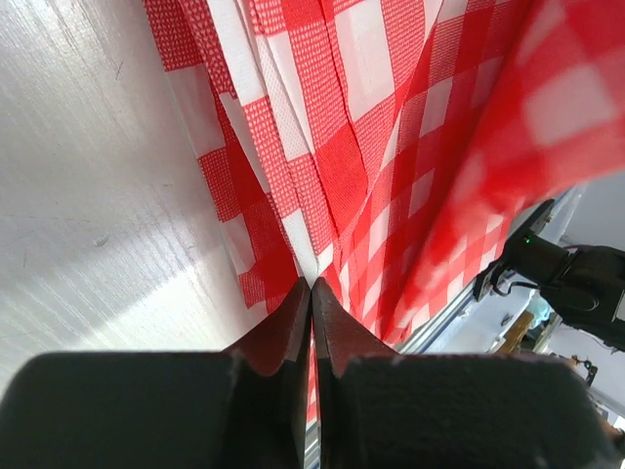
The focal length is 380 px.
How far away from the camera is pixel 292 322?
0.096m

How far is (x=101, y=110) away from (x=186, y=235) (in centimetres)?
5.8

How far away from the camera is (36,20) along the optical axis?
9.3cm

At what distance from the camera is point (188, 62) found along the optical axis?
118 millimetres

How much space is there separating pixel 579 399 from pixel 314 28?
119 mm

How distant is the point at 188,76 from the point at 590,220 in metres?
0.923

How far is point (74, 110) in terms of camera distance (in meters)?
0.108

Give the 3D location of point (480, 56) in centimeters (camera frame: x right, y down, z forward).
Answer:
(10.0, -10.6, 20.4)

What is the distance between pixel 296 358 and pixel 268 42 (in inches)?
3.38

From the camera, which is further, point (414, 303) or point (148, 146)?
point (414, 303)

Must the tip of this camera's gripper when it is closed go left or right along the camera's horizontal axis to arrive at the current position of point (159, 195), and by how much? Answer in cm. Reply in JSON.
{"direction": "left", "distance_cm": 4.9}

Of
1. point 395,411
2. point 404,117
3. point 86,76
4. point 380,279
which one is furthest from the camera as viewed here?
point 380,279

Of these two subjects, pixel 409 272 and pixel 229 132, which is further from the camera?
pixel 409 272

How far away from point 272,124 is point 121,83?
0.149 feet

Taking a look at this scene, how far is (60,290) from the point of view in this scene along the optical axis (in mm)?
133

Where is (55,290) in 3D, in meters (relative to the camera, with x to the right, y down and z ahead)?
(-0.084, 0.015, 0.132)

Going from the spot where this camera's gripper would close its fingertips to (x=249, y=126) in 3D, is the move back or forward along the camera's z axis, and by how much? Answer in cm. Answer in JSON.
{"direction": "back", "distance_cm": 3.4}

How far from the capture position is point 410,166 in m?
0.228

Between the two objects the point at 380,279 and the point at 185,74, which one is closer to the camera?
the point at 185,74

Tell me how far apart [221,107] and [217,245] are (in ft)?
0.204

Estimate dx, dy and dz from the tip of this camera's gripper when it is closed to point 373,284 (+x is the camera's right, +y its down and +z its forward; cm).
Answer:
(5.5, 1.0, 13.0)

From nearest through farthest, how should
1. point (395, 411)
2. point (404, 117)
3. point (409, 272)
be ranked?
point (395, 411), point (404, 117), point (409, 272)

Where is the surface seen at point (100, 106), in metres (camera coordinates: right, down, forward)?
(-0.059, -0.042, 0.112)

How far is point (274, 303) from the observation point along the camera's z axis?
0.209 m

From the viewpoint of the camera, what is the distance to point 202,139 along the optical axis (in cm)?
13.6

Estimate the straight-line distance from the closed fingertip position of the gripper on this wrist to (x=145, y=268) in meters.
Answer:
0.060

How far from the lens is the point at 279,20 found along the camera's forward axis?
0.107 metres
